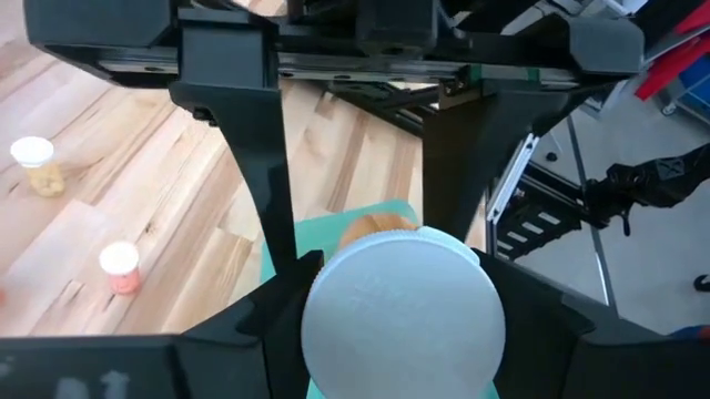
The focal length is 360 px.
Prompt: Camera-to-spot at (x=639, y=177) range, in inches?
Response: 24.1 inches

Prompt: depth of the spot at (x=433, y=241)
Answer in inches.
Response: 3.0 inches

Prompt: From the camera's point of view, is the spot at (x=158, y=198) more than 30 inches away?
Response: no

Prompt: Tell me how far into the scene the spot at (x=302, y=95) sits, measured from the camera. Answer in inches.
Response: 22.0 inches

